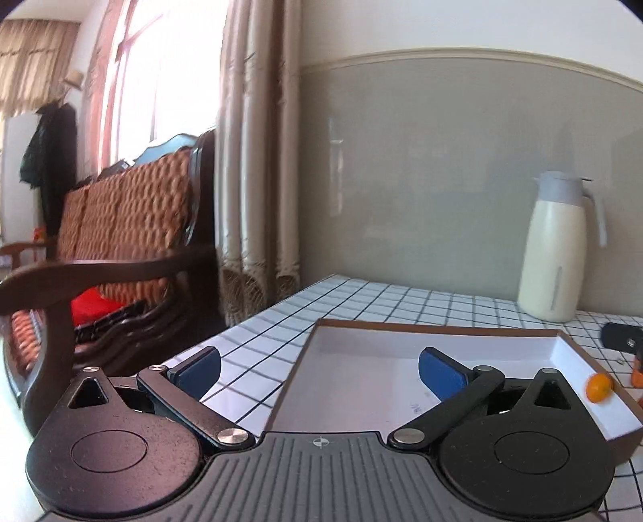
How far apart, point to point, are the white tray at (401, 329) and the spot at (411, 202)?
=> About 38.3 centimetres apart.
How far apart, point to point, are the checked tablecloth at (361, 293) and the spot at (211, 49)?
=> About 114.2 centimetres apart.
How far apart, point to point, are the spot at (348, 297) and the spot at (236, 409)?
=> About 35.3 centimetres apart.
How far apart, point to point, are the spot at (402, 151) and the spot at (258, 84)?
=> About 36.8 centimetres apart.
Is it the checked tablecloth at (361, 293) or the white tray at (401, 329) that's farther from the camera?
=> The checked tablecloth.
